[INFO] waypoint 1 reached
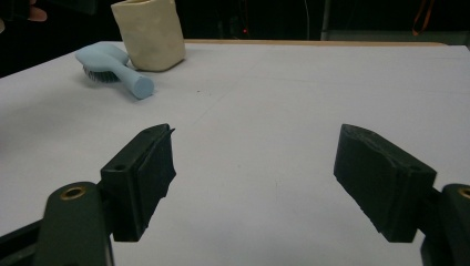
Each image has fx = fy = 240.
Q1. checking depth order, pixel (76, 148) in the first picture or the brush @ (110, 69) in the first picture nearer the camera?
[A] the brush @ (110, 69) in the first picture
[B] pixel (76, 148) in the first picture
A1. [B] pixel (76, 148) in the first picture

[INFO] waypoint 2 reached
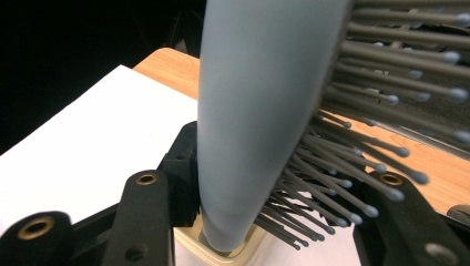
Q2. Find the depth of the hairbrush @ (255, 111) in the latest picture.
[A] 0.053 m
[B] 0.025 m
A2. [A] 0.053 m

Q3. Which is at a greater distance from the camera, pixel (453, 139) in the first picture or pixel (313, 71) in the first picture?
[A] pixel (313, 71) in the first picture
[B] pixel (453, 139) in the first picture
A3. [A] pixel (313, 71) in the first picture

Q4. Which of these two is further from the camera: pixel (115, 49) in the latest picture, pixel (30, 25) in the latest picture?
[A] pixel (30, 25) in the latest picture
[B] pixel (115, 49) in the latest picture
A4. [B] pixel (115, 49) in the latest picture

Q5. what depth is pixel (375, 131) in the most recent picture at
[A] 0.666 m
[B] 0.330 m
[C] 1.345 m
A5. [B] 0.330 m

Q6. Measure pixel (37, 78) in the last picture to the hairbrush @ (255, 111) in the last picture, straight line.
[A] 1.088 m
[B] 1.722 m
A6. [A] 1.088 m

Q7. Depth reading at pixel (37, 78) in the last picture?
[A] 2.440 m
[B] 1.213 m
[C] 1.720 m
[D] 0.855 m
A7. [D] 0.855 m

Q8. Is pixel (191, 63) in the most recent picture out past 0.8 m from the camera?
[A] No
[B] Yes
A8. [A] No

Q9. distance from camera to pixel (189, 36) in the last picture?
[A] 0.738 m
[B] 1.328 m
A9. [B] 1.328 m

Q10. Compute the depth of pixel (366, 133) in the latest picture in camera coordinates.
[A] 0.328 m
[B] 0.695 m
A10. [A] 0.328 m

